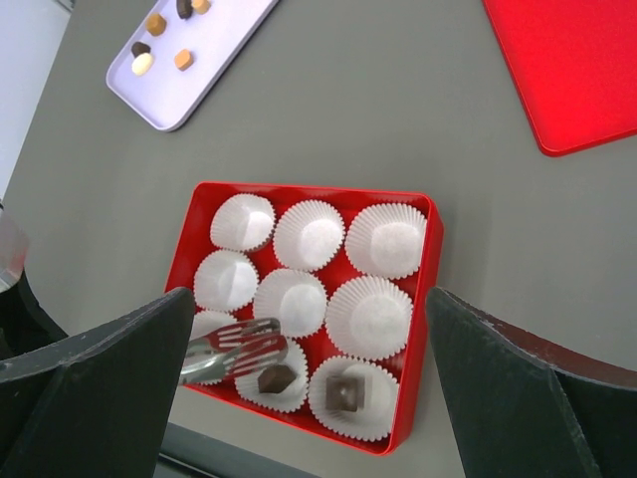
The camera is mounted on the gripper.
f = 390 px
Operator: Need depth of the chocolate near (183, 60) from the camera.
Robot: 55.6 centimeters
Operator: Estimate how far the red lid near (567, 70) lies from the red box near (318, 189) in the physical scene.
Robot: 24.6 centimeters
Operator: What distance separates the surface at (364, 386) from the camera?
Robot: 33.1 centimeters
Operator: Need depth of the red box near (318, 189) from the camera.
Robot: 36.0 centimeters
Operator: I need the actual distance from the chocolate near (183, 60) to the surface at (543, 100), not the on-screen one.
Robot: 46.8 centimeters
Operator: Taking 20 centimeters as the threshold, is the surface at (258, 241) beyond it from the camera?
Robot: yes
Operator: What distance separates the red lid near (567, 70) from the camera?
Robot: 34.4 centimeters
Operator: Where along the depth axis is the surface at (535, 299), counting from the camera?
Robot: 31.1 centimeters
